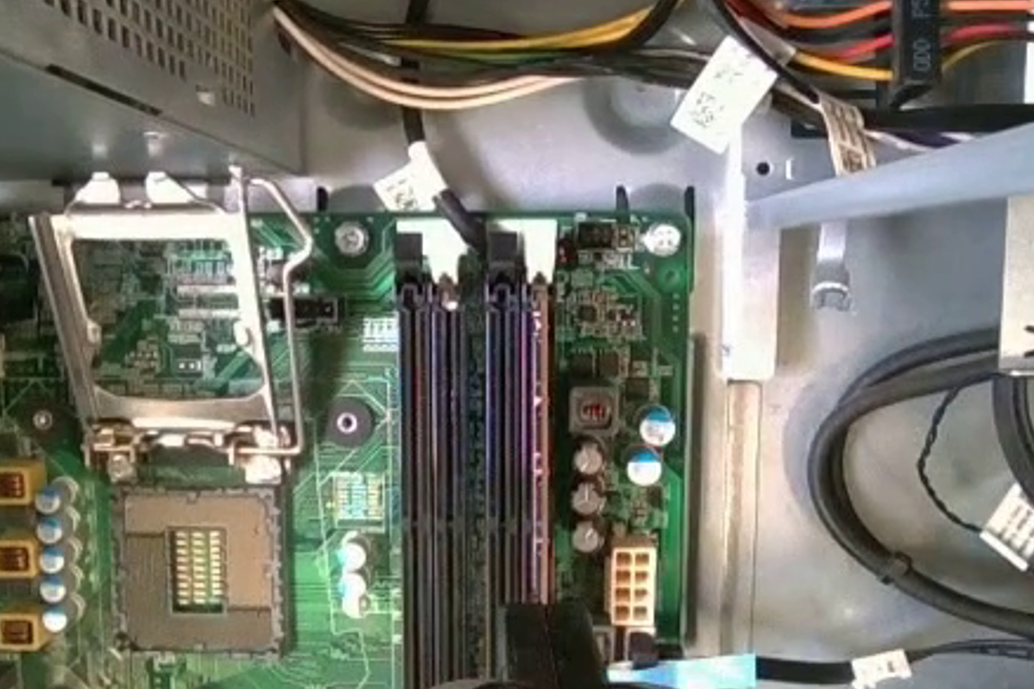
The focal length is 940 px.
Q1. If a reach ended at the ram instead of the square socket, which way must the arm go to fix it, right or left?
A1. left

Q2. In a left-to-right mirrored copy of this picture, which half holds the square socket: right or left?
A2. right

